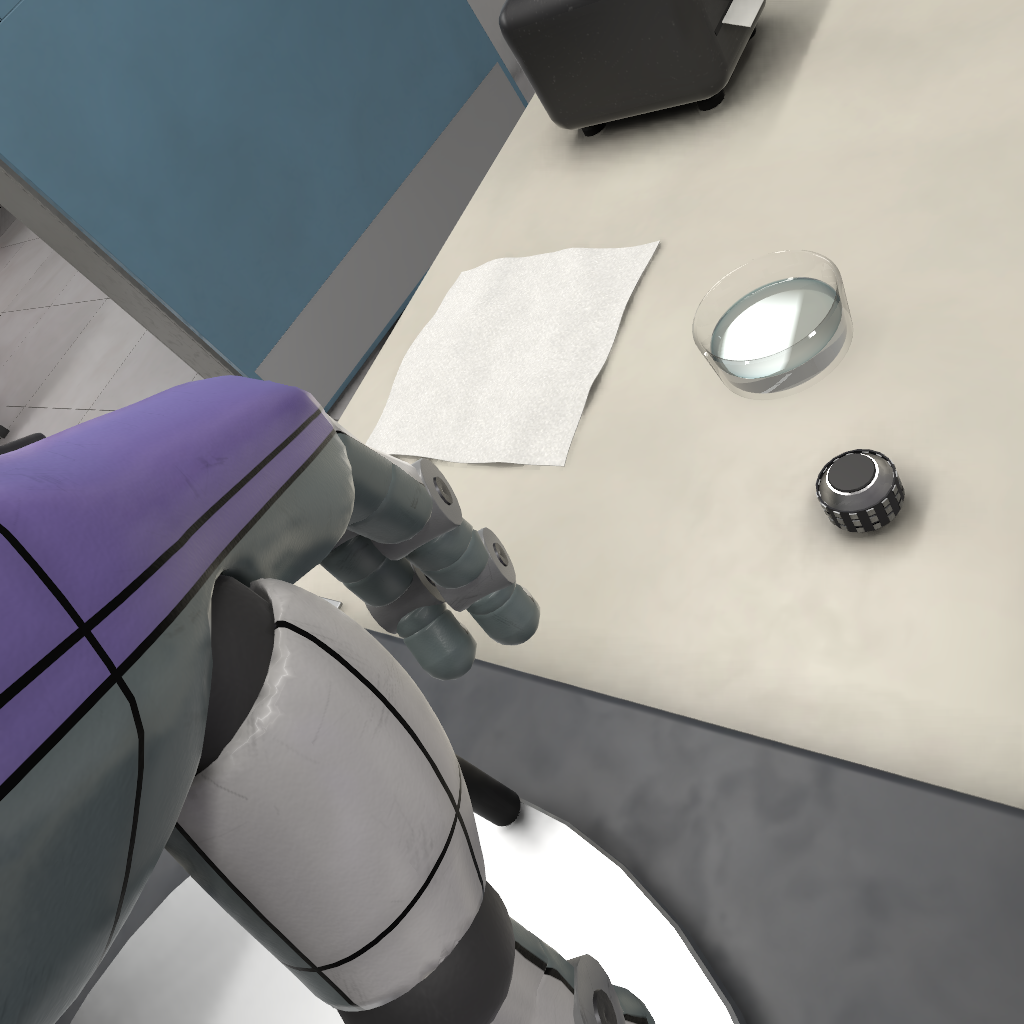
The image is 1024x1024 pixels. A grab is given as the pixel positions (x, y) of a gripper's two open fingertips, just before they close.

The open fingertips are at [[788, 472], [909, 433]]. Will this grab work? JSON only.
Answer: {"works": false, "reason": "slips"}

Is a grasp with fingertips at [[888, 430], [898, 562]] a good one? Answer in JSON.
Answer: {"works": true}

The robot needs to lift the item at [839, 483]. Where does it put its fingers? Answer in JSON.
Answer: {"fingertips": [[804, 522], [923, 474]]}

